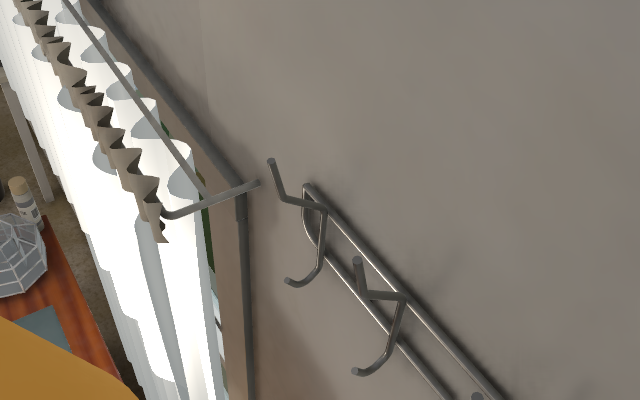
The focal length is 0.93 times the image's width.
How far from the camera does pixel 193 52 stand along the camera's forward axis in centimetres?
62.8

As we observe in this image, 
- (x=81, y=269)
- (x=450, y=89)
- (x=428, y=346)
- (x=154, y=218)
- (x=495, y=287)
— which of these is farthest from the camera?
(x=81, y=269)

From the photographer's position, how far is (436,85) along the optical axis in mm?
320

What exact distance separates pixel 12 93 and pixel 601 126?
9.021 ft

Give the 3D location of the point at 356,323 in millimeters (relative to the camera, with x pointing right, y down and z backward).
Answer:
(32, 108, -524)

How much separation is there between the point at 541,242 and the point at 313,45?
0.684 feet

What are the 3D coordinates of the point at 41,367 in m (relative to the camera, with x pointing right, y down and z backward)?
(-0.299, 0.180, -0.641)

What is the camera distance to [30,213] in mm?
1837

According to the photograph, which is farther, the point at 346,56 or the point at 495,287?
the point at 346,56

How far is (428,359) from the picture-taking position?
437mm

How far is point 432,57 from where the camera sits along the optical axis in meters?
0.315

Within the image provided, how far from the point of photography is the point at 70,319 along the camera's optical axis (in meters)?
1.684

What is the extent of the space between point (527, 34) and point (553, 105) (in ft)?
0.107

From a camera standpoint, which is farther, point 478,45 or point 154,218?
point 154,218

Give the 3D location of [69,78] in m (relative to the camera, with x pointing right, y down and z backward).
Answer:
(-0.280, -0.136, -0.667)

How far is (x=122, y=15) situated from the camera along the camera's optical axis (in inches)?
32.23

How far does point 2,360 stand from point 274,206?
302 millimetres

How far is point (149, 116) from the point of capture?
0.656 m

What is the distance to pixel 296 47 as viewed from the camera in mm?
436

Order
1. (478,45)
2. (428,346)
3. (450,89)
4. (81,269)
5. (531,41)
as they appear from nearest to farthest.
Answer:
1. (531,41)
2. (478,45)
3. (450,89)
4. (428,346)
5. (81,269)

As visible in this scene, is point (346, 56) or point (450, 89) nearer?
point (450, 89)

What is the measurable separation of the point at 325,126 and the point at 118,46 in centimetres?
51.2

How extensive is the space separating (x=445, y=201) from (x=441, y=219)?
0.58 inches
